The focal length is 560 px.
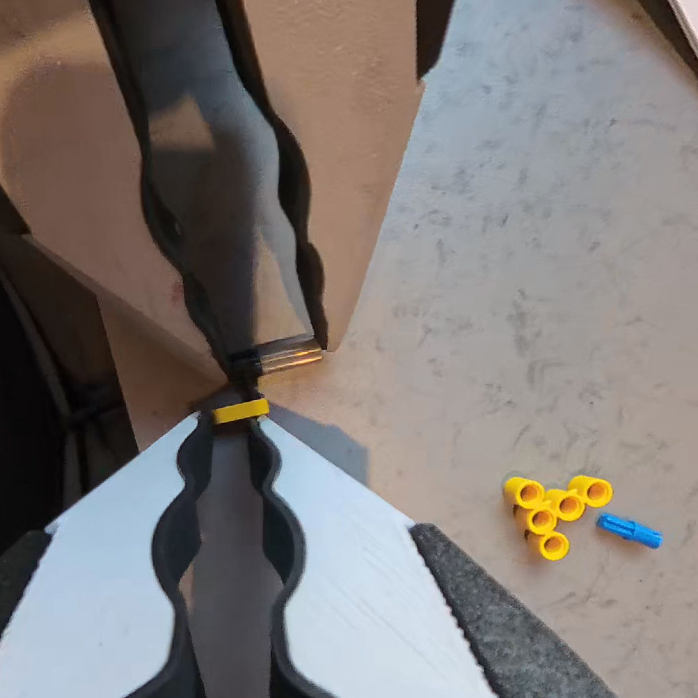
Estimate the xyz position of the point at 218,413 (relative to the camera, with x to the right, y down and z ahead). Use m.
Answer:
(-0.035, 0.018, 0.143)

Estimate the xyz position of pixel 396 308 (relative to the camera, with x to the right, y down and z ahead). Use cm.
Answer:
(1.1, -0.8, 16.3)

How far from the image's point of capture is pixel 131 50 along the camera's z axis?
0.507ft

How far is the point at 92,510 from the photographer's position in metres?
0.088

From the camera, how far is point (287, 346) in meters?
0.154

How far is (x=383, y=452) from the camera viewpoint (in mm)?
159

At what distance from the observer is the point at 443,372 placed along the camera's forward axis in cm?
16.4

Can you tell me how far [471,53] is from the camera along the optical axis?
17.2 centimetres

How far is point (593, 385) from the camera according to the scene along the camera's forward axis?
172mm

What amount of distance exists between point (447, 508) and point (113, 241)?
11.3 centimetres

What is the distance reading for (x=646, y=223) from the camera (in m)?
0.178

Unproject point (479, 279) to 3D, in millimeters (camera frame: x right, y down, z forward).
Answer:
(32, -15, 168)

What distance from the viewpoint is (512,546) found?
0.164 m
